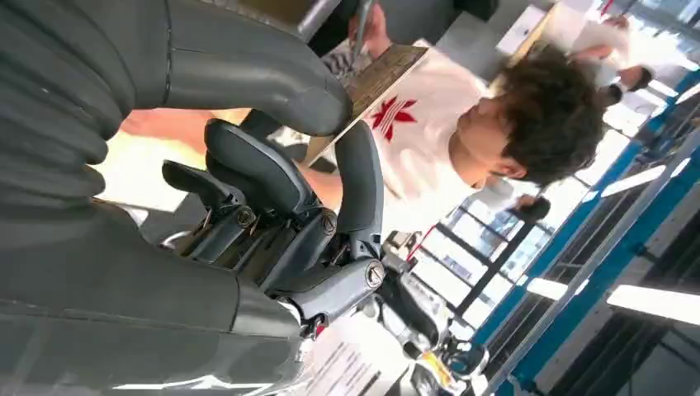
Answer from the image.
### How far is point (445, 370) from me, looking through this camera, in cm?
185.2 centimetres.

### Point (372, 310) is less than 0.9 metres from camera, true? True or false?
False.

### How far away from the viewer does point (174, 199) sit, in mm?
604 millimetres.

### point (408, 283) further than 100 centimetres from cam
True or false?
True.

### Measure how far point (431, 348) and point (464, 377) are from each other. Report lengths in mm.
287 millimetres.

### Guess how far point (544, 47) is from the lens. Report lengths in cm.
277.6 centimetres.

